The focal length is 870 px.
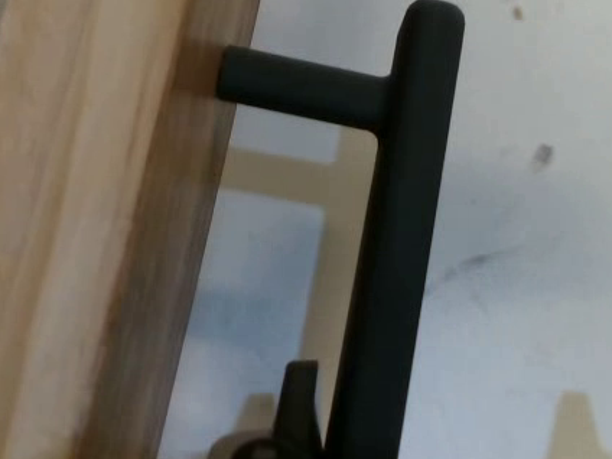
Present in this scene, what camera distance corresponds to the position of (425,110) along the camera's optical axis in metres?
0.172

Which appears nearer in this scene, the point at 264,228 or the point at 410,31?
the point at 410,31

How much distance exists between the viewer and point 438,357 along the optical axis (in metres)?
0.257

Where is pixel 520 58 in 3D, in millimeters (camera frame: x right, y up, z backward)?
(70, 56, -282)

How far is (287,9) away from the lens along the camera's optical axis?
0.938ft

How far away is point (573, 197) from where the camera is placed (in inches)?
10.63

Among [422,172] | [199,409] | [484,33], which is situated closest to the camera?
[422,172]

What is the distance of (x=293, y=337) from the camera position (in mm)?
259

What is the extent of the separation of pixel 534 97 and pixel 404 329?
0.142m

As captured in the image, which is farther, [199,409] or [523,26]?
[523,26]

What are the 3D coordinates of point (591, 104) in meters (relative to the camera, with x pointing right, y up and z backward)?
(0.092, 0.040, -0.278)

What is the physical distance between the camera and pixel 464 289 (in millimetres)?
262

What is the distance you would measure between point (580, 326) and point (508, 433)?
0.128 feet

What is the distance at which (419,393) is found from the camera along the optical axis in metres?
0.254

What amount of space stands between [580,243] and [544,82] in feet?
0.178

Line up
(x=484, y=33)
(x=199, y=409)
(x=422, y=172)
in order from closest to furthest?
(x=422, y=172) < (x=199, y=409) < (x=484, y=33)

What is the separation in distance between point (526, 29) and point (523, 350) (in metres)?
0.106

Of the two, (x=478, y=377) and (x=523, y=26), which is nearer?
(x=478, y=377)

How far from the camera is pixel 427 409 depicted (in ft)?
0.832

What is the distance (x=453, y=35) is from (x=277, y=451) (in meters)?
0.094

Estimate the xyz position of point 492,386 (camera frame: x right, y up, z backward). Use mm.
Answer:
(55, -46, -255)

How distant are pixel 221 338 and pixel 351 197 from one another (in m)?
0.058

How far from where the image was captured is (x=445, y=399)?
25.4cm
